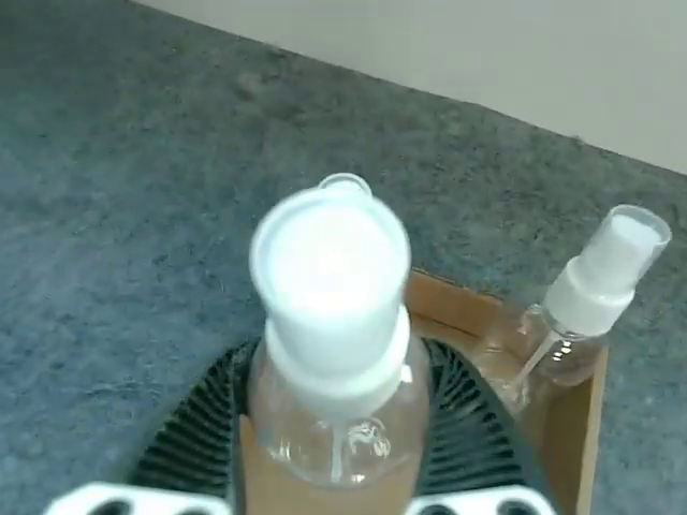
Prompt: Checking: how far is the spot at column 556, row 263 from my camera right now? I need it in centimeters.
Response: approximately 30.0 centimeters

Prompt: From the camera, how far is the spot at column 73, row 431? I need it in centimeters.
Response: approximately 24.0 centimeters

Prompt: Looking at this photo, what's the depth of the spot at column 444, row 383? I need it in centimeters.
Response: approximately 10.2 centimeters

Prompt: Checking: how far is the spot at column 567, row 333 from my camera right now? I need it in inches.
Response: approximately 6.7 inches

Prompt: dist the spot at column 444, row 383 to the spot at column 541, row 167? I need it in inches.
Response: approximately 10.8 inches

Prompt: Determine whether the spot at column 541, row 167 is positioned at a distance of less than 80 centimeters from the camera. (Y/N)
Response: Y

